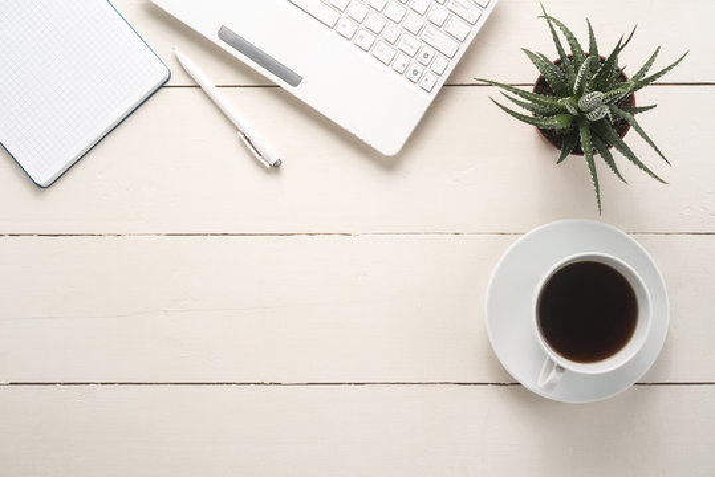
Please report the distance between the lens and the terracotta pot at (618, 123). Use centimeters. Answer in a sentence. The depth is 84.0 cm.
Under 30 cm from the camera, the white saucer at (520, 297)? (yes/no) no
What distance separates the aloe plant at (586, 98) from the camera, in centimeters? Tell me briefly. Close to 77.8 cm.
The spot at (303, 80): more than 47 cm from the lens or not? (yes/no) yes
